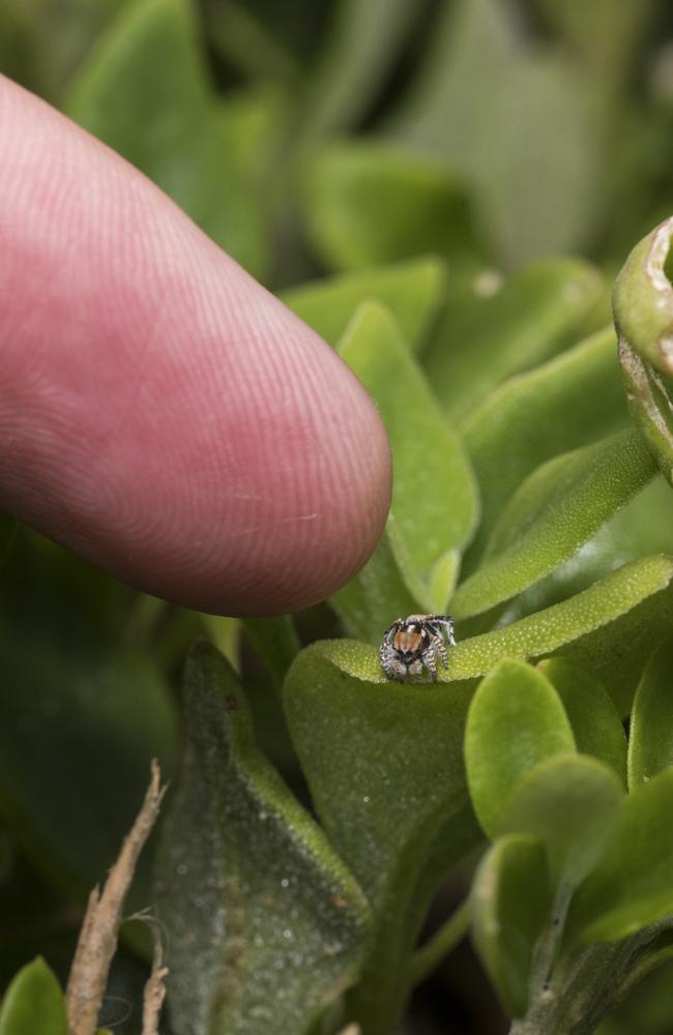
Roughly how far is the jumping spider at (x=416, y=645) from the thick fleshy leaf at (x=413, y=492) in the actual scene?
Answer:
1.9 centimeters
